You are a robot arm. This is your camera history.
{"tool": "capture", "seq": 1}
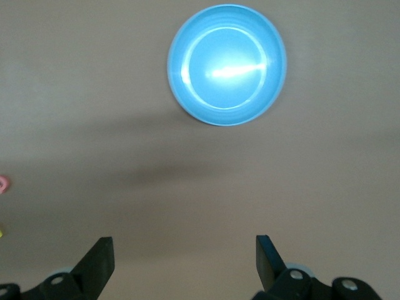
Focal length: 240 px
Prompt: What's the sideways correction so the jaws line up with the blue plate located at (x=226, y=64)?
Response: right by 0.058 m

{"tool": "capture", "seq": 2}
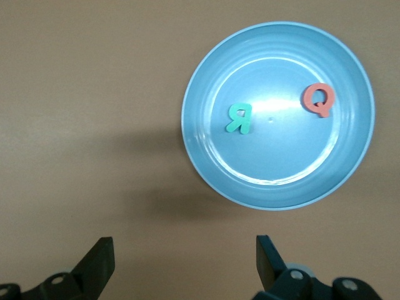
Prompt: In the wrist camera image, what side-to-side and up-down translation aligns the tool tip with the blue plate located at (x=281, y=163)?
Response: right by 0.103 m and up by 0.033 m

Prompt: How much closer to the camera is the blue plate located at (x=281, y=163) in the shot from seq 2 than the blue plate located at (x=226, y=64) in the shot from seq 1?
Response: 0.148 m

